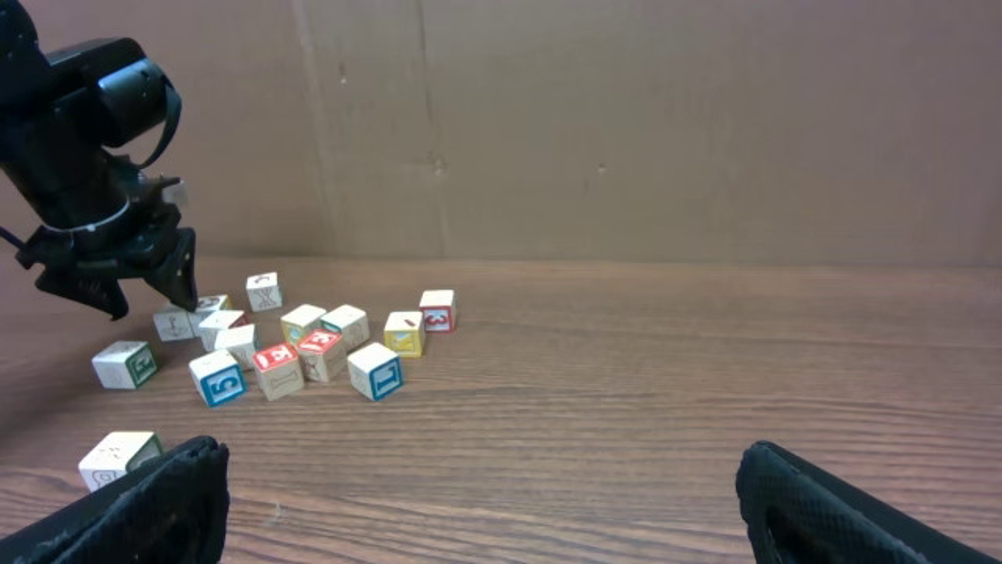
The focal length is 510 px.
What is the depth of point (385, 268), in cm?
63.7
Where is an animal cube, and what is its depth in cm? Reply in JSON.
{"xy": [127, 447], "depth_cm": 32.6}
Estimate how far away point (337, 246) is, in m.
0.673
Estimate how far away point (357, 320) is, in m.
0.461
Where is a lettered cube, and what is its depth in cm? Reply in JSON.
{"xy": [216, 375], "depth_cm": 40.2}
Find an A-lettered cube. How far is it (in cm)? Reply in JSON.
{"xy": [122, 362], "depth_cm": 42.0}
